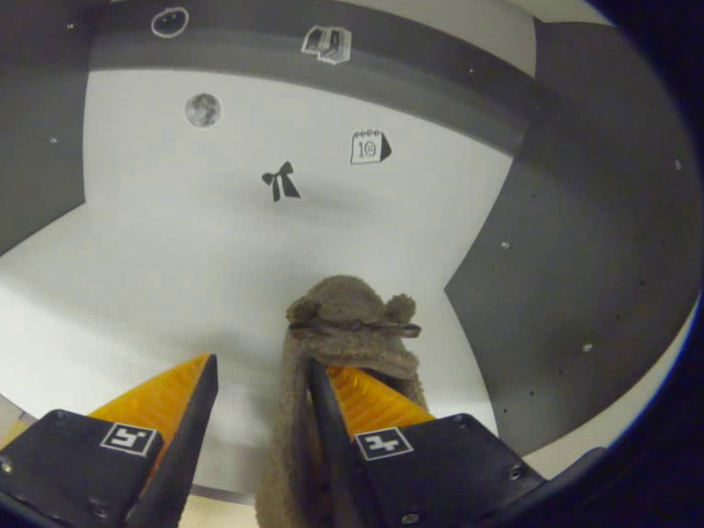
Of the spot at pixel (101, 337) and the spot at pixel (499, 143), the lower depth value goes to the spot at pixel (101, 337).
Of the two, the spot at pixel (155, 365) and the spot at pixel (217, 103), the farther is the spot at pixel (217, 103).
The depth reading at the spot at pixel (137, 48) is 15.4 centimeters.
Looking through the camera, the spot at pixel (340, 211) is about 30.3 centimeters away.
